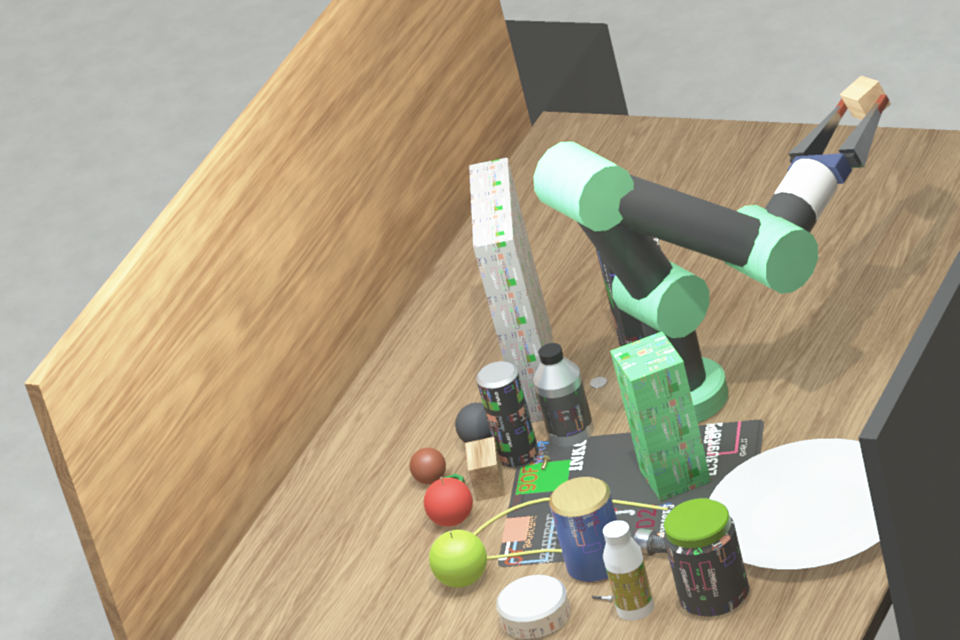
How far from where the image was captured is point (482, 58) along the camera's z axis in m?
5.46

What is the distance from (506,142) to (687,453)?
0.94 meters

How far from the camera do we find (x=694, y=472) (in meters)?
4.74

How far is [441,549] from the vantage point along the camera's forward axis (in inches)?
183.67

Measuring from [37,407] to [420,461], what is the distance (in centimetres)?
56.1

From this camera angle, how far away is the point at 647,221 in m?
4.67

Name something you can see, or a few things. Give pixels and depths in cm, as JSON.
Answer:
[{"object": "ball", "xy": [427, 465], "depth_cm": 485.4}, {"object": "can", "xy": [507, 414], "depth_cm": 482.0}]

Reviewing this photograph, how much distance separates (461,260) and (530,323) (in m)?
0.45

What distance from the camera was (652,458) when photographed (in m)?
4.71

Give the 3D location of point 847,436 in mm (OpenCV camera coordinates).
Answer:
(453, 144, 4774)

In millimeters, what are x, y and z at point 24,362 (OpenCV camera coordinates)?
(-788, 74, 6702)

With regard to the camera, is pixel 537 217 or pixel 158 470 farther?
pixel 537 217

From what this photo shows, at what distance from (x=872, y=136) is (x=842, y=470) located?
43.7cm

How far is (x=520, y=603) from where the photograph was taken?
15.051 feet

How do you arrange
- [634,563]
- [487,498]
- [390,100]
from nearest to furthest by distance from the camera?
[634,563]
[487,498]
[390,100]

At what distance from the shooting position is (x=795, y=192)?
4764 mm

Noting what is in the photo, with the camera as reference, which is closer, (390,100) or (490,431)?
(490,431)

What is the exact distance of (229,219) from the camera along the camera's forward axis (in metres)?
4.86
